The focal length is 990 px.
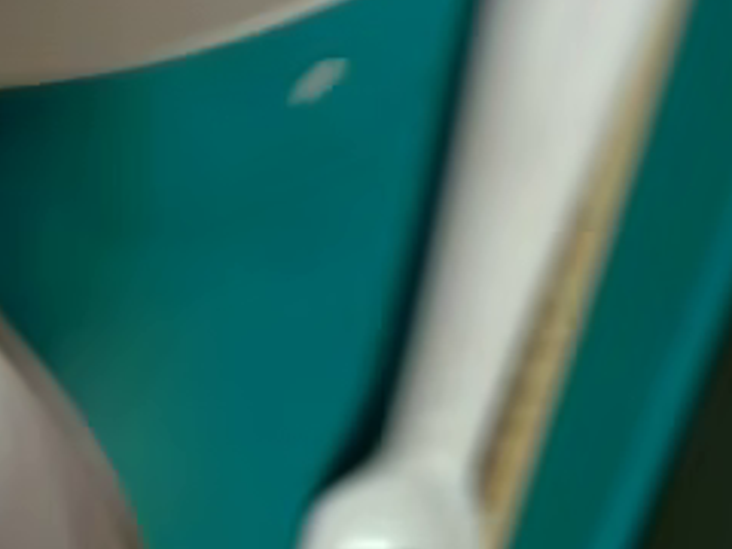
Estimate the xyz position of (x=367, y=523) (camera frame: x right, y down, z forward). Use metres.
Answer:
(0.000, 0.037, 0.148)

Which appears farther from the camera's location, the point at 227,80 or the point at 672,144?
the point at 672,144

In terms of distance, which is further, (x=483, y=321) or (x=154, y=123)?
(x=483, y=321)

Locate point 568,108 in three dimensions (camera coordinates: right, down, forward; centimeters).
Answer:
(2.5, -2.1, 13.1)

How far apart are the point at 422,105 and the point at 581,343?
0.043 metres

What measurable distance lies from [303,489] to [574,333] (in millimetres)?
44

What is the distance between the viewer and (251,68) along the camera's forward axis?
0.384ft

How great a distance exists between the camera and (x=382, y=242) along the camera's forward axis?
0.433 ft

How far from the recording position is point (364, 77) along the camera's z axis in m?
0.122

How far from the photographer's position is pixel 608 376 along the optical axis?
149 millimetres

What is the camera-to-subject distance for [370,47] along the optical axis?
12.1 centimetres

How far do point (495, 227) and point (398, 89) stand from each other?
0.023 metres

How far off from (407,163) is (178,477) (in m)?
0.053

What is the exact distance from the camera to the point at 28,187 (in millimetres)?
114

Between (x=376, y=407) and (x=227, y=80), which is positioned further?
(x=376, y=407)

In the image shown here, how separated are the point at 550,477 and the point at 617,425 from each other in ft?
0.041

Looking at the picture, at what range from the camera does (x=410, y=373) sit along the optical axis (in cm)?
14.1

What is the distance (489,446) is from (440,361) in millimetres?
17

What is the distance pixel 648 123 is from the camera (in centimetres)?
13.7

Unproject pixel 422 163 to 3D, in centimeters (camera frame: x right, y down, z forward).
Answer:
(0.7, -1.4, 12.9)

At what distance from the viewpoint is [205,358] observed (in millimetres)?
130
